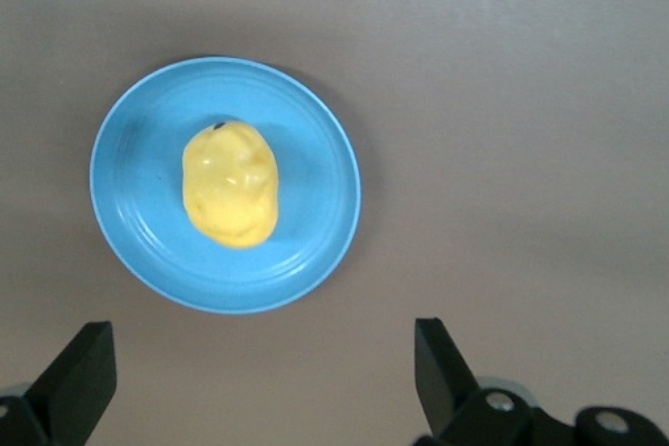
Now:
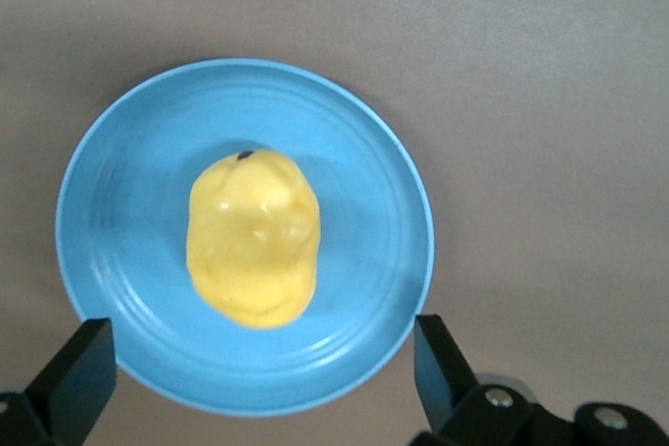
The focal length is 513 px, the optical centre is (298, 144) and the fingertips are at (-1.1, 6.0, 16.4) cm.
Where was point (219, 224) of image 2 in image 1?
[203, 175]
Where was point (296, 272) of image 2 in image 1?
[259, 205]
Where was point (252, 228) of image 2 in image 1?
[225, 177]
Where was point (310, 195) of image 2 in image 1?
[267, 151]
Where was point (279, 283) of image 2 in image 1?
[247, 213]
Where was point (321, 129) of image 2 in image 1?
[276, 104]
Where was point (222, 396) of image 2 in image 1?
[217, 300]
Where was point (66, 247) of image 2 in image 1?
[98, 197]
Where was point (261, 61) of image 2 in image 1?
[228, 58]
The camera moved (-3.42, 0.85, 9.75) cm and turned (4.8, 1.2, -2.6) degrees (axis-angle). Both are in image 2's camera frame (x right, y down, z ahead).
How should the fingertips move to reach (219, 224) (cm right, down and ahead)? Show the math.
In image 1: (203, 175)
Lens distortion: small
Without the rotation = (203, 175) rotated by (-4.8, -1.2, 2.6) degrees = (189, 214)
Shift in x = 189 - 219 = -30 px
Pixels from centre = 189 - 298 = -109 px
Depth = (focal length · move right - pixels from centre · move ahead) / shift = (513 · (-3.42) - (-109) · 9.75) / (-30) = (-1754.46 - (-1062.75)) / (-30) = -691.71 / (-30) = 23.1 cm
Right of the camera = (x - centre x) · depth / focal length = (219 - 298) · 23.1 / 513 = -3.6 cm
Down from the camera = (y - centre y) · depth / focal length = (224 - 144) · 23.1 / 513 = 3.6 cm
Offset = (right, down, depth) - fingertips = (-3.6, 3.6, 23.1) - (-1.1, 6.0, 16.4) = (-2.5, -2.4, 6.7) cm
Between the fingers? no
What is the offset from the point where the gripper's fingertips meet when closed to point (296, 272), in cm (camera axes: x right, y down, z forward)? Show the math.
In image 1: (259, 205)
Lens distortion: small
Without the rotation = (259, 205) rotated by (-4.8, -1.2, 2.6) degrees = (244, 247)
Shift in x = 244 - 296 = -52 px
Pixels from centre = 244 - 298 = -54 px
Depth = (focal length · move right - pixels from centre · move ahead) / shift = (513 · (-3.42) - (-54) · 9.75) / (-52) = (-1754.46 - (-526.5)) / (-52) = -1227.96 / (-52) = 23.6 cm
Right of the camera = (x - centre x) · depth / focal length = (296 - 298) · 23.6 / 513 = -0.1 cm
Down from the camera = (y - centre y) · depth / focal length = (272 - 144) · 23.6 / 513 = 5.9 cm
Offset = (right, down, depth) - fingertips = (-0.1, 5.9, 23.6) - (-1.1, 6.0, 16.4) = (1.0, -0.1, 7.2) cm
Between the fingers? no
